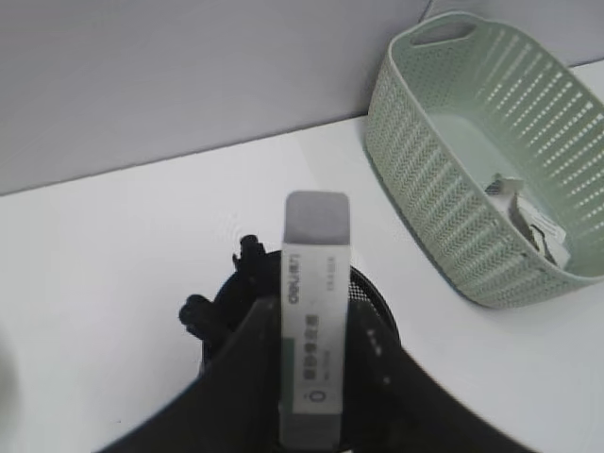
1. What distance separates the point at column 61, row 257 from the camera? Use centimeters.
about 24.7 centimeters
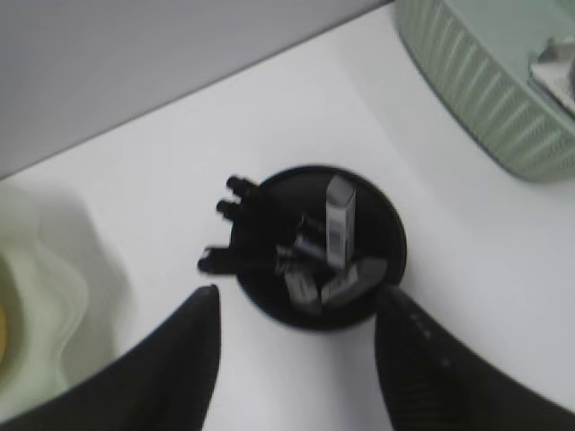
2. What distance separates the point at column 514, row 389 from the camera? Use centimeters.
about 7.2 centimeters
